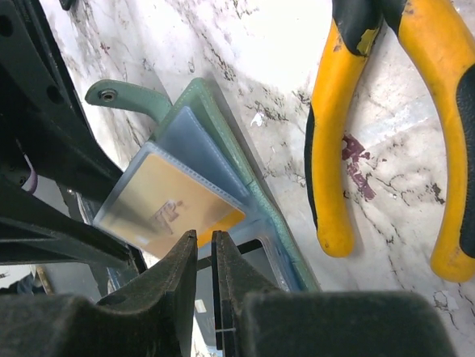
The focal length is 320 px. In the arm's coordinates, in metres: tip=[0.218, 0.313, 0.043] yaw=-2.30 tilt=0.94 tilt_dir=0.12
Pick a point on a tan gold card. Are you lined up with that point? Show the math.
Tan gold card: at (161, 204)
Spot straight below the gripper: (248, 220)
Offset right in the picture ≈ -0.019 m
Offset up in the picture ≈ 0.015 m
Picture right, in the arm's axes = (cos(yaw), sin(yaw)) = (cos(-2.30), sin(-2.30)) = (-0.666, -0.746)
Picture up, in the arm's axes = (-sin(yaw), cos(yaw)) = (0.746, -0.666)
Move = offset right × picture right + offset up × picture up = -0.019 × (-0.666, -0.746) + 0.015 × (0.746, -0.666) = (0.024, 0.004) m
New position = tip + move = (0.218, 0.313) + (0.024, 0.004) = (0.242, 0.317) m
Distance to move = √(0.024² + 0.004²) = 0.024 m
Lined up (within 0.02 m)? 0.024 ≥ 0.02, so no
